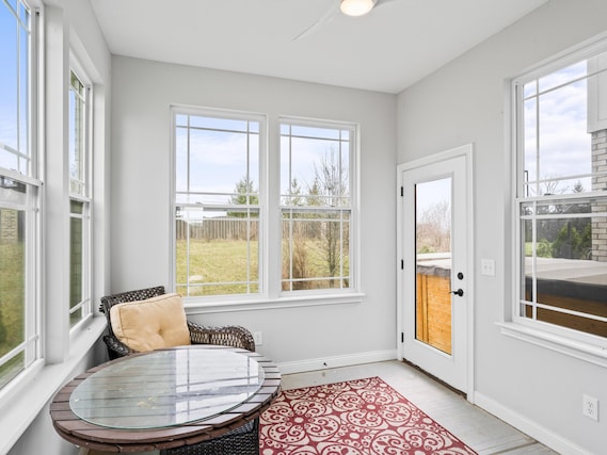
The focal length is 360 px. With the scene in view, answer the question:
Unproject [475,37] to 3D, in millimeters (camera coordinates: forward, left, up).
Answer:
(2792, -1315, 1455)

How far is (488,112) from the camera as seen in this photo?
111 inches

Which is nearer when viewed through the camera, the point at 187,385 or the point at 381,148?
the point at 187,385

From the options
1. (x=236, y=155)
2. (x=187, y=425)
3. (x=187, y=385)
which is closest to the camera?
(x=187, y=425)

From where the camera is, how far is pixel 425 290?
355 cm

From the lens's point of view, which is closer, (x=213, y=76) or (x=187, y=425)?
(x=187, y=425)

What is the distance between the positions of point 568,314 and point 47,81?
128 inches

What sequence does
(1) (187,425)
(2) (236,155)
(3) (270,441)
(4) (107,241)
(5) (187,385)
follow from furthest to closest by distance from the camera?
1. (2) (236,155)
2. (4) (107,241)
3. (3) (270,441)
4. (5) (187,385)
5. (1) (187,425)

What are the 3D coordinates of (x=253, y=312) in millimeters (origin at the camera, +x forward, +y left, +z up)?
(3366, 468, -794)

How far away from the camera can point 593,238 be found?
2.19 m

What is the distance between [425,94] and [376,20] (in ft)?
3.84

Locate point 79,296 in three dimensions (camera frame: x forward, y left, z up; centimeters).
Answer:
(243, 151, -47)

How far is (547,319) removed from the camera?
2445 mm

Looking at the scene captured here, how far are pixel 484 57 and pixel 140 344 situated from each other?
3286 millimetres

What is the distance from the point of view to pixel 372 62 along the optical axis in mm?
3186

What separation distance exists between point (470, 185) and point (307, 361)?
7.18 ft

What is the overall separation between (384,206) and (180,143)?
2127 millimetres

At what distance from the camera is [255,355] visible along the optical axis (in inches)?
79.1

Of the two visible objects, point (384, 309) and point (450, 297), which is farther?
point (384, 309)

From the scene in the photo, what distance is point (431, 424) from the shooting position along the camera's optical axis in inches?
102

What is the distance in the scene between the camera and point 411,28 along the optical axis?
104 inches

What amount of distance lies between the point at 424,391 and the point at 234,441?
6.46ft

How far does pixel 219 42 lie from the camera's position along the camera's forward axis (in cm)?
283
